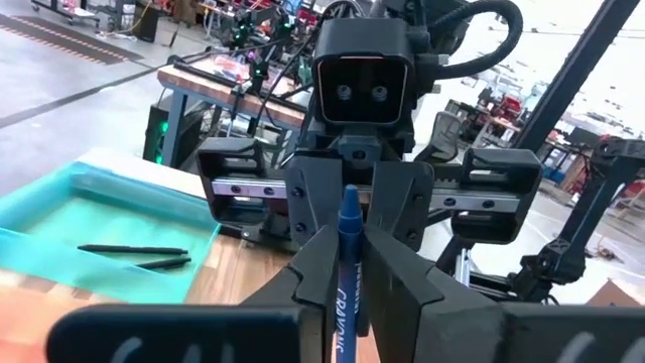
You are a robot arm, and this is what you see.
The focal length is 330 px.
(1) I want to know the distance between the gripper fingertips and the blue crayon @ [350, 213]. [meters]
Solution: 0.010 meters.
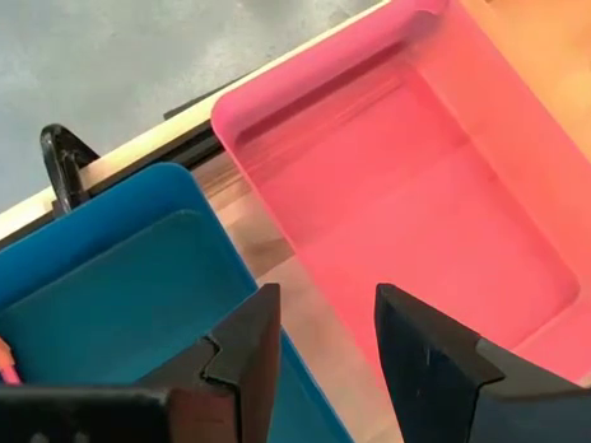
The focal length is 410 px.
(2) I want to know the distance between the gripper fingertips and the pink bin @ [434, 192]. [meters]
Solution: 0.231 meters.
